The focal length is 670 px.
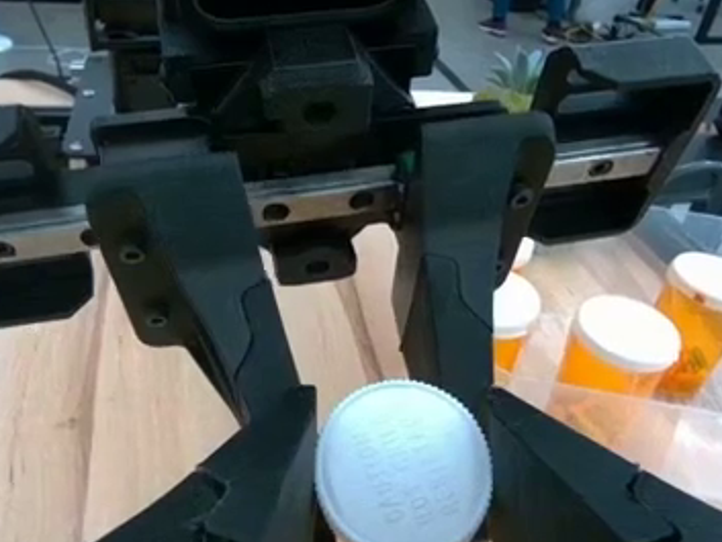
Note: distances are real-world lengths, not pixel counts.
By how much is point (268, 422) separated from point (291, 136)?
0.250 feet

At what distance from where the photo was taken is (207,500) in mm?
65

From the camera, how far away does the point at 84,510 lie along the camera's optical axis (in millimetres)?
269

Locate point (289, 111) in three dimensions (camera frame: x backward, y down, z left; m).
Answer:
(-0.138, -0.033, 0.015)

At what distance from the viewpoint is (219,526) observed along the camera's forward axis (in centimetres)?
6.0

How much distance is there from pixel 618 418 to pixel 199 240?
0.233 metres

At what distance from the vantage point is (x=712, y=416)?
0.284m

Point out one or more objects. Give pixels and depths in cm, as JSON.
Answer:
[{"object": "round white cap", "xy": [401, 463], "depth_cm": 9.4}]

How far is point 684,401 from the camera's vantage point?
1.180 feet

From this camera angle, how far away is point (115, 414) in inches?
12.37

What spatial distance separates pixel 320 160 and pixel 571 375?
20.4cm

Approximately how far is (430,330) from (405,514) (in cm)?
4.5

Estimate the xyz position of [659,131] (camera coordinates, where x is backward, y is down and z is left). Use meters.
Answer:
(-0.157, -0.032, -0.070)

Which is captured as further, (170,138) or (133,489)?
(133,489)

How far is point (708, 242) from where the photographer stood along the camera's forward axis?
380mm

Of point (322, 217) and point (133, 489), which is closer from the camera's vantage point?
point (322, 217)

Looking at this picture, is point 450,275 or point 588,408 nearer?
point 450,275

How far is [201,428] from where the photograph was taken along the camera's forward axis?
0.314 meters
